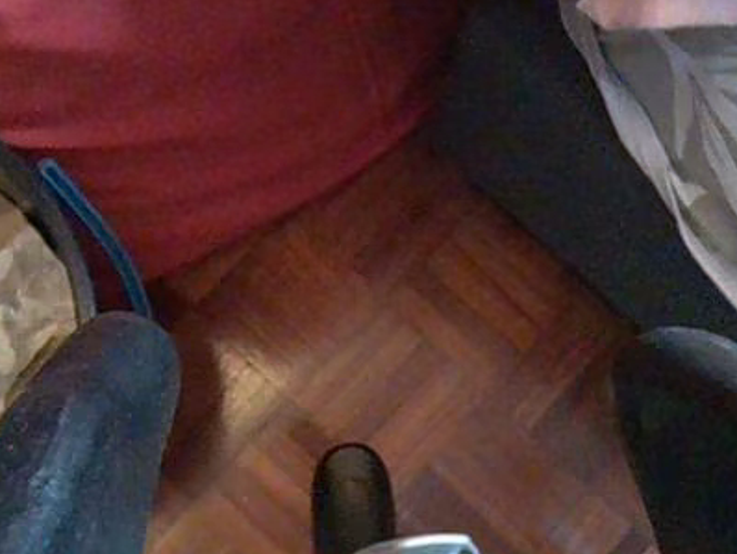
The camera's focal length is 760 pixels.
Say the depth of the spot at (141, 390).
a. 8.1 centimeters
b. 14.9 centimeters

a

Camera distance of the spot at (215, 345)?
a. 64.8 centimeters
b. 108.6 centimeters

a

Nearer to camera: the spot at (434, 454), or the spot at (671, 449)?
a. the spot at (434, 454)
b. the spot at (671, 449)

b

